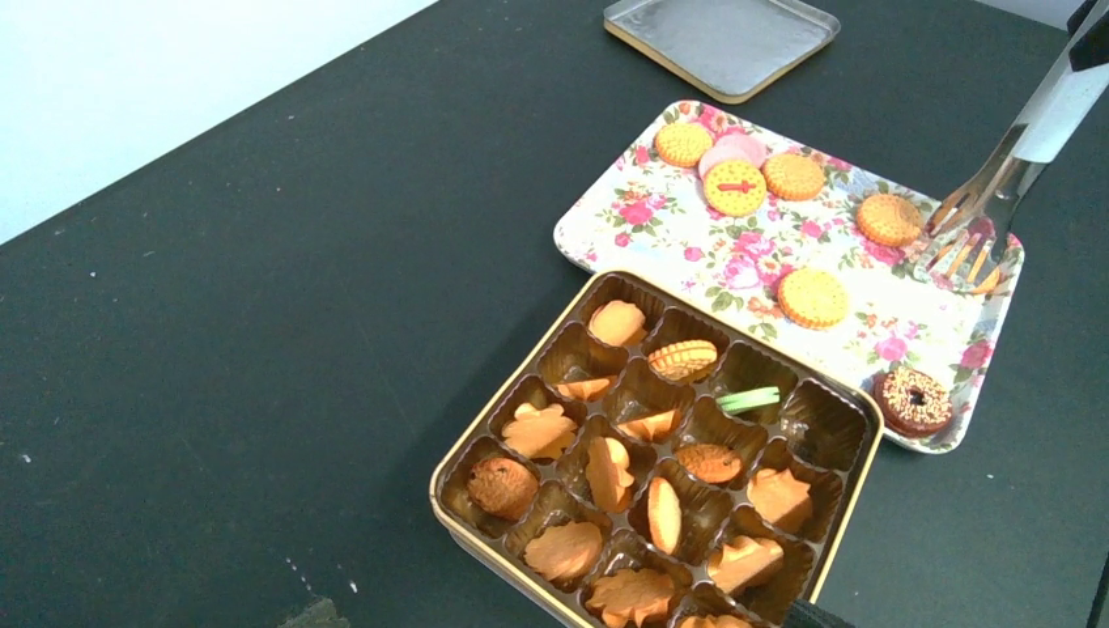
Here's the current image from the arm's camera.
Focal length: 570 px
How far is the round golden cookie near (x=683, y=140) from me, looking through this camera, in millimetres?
Depth: 480 mm.
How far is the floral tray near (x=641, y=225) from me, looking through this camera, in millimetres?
Depth: 442 mm.
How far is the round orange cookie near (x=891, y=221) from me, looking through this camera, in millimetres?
Depth: 430 mm.
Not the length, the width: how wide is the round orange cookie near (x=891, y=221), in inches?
Looks like 1.9 in.
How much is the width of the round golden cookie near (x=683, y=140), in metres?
roughly 0.047 m
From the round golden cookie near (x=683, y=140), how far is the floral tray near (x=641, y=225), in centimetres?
My estimate is 9.6 cm.
